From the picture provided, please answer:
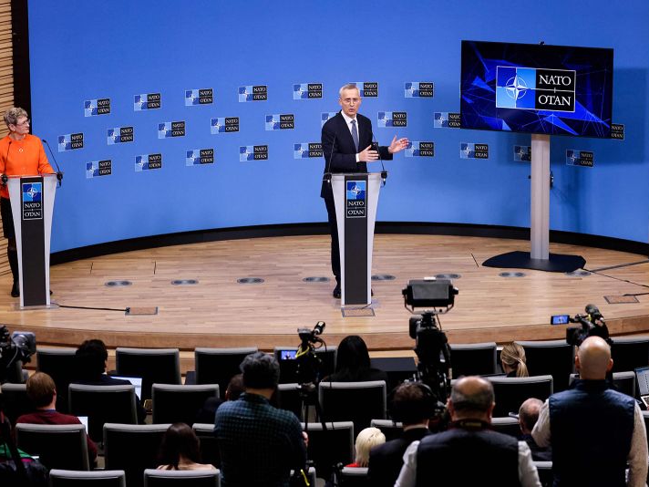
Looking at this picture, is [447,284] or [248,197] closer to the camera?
[447,284]

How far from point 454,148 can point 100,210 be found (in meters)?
4.18

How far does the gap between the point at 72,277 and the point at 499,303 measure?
452 centimetres

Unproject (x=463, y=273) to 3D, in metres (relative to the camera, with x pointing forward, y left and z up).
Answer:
(21.05, -1.31, -0.28)

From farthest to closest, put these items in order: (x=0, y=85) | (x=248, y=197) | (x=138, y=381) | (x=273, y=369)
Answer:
(x=248, y=197) > (x=0, y=85) > (x=138, y=381) > (x=273, y=369)

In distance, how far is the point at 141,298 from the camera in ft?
63.5

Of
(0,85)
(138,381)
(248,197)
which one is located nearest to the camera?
(138,381)

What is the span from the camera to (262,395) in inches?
354

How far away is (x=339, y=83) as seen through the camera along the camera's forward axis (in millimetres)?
24437

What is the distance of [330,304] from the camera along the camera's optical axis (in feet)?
61.4

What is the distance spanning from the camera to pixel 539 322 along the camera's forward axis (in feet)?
57.0

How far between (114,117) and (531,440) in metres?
12.7

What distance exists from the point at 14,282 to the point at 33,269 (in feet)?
3.19

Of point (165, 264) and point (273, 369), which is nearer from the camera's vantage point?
point (273, 369)

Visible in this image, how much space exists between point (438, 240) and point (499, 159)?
1111 mm

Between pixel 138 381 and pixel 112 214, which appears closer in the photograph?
pixel 138 381

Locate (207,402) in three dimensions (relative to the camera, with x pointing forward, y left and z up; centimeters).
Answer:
(1195, 63, -85)

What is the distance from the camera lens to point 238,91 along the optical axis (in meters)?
24.2

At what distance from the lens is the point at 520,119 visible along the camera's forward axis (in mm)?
21107

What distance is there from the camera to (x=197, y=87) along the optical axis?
23845mm

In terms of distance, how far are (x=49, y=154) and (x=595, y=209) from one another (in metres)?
5.72

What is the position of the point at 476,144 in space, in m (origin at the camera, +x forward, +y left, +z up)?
(24.53, -1.67, 1.09)

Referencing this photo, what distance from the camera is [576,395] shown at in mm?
8897
